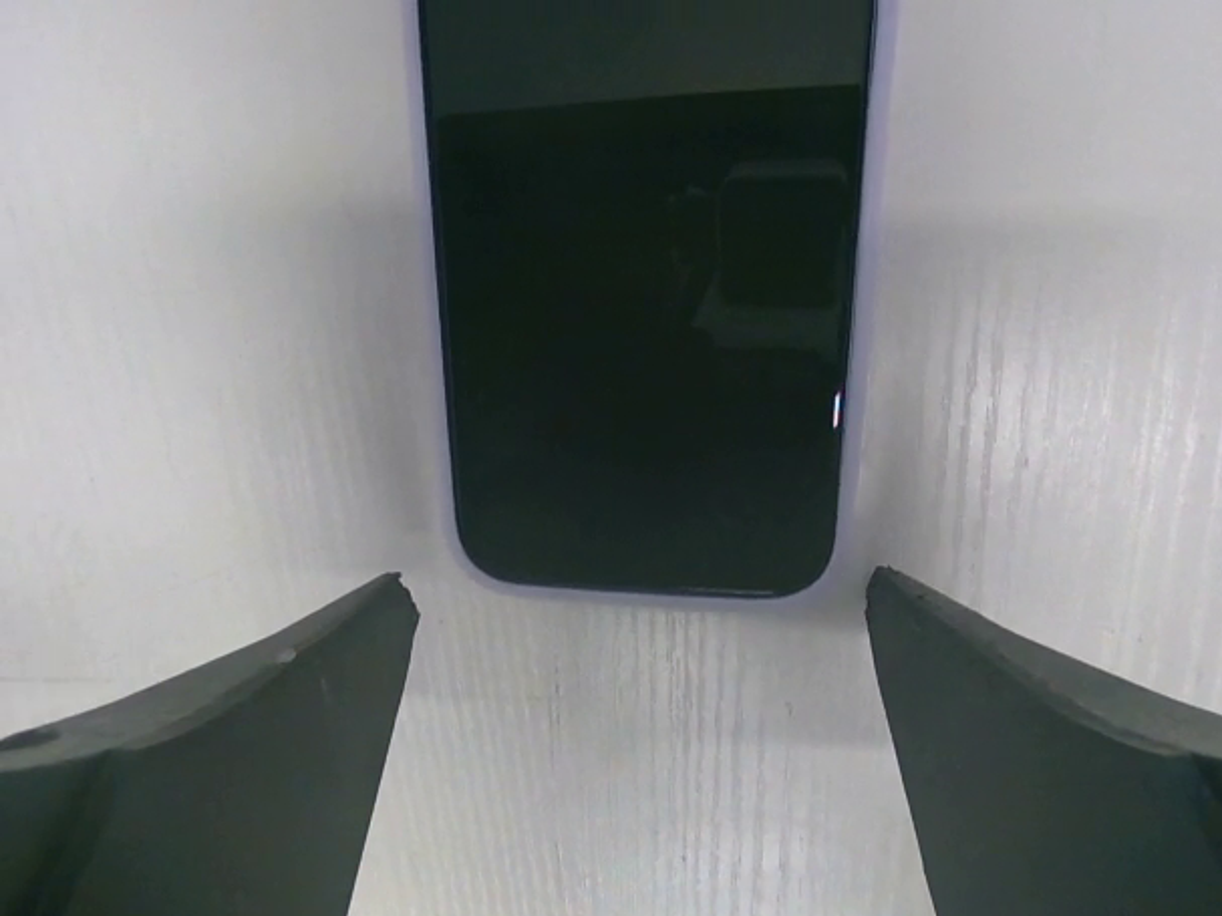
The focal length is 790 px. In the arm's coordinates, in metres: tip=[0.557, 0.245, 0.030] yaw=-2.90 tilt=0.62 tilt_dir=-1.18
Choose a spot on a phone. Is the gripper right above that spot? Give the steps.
Phone: pixel (651, 166)
Going straight down, the gripper lands at: (639, 586)
Error right in the picture ≈ 0.003 m
Error up in the picture ≈ 0.074 m
Picture right, in the arm's axes = (cos(yaw), sin(yaw)) = (cos(-2.90), sin(-2.90)) = (-0.971, -0.239)
Picture up, in the arm's axes = (-sin(yaw), cos(yaw)) = (0.239, -0.971)
Move = error right × picture right + error up × picture up = 0.003 × (-0.971, -0.239) + 0.074 × (0.239, -0.971) = (0.015, -0.073) m
New position = tip + move = (0.557, 0.245) + (0.015, -0.073) = (0.572, 0.172) m
Distance to move = √(0.015² + (-0.073)²) = 0.075 m
Lined up (within 0.02 m)? 0.075 ≥ 0.02, so no
